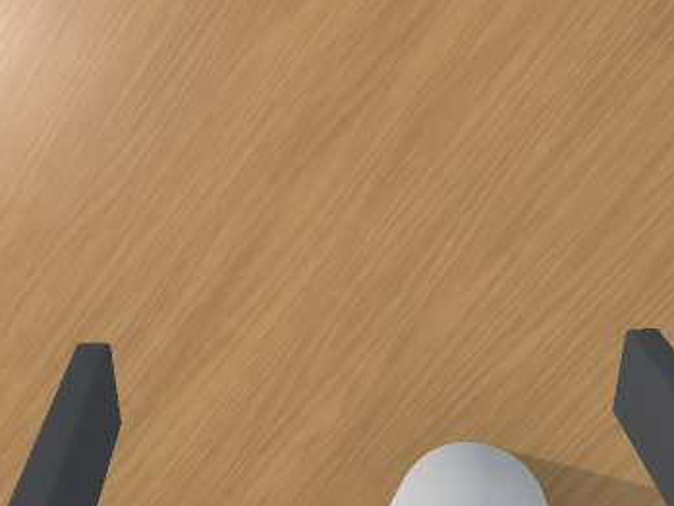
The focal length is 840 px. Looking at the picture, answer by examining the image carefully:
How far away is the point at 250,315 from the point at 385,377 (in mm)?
56

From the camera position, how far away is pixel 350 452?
32.3 cm

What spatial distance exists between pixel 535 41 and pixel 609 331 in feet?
0.338

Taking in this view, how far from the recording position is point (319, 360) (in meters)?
0.318

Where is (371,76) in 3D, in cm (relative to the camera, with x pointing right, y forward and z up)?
(1.2, 29.7, 6.2)

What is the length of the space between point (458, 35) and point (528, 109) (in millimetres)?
34

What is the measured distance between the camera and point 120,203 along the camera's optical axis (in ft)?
1.060

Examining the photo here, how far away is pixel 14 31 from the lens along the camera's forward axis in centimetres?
31.9

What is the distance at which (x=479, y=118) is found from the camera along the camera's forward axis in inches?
11.51

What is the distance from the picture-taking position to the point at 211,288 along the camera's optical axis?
1.056 feet

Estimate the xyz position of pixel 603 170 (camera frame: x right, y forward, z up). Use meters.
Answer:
(0.090, 0.288, 0.028)

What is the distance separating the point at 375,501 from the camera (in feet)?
1.063

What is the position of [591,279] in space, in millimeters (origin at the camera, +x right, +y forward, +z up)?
(89, 294, -9)

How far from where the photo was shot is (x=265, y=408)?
0.326 metres

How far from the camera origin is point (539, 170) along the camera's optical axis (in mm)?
291

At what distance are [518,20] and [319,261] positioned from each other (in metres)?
0.109
